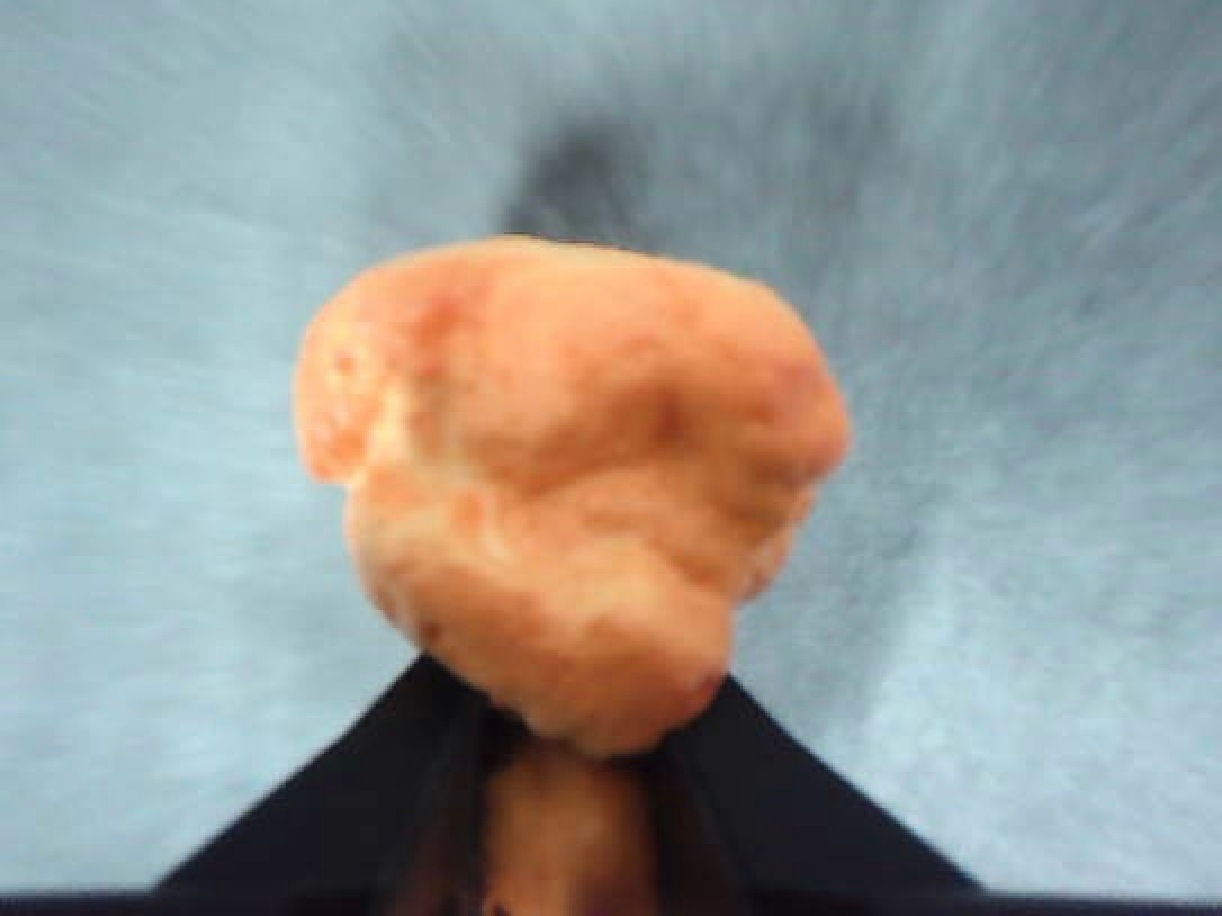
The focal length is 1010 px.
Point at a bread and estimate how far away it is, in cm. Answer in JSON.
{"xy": [574, 478], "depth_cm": 8.8}
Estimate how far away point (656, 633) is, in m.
0.083
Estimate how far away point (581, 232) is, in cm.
14.3
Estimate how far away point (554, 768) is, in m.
0.089
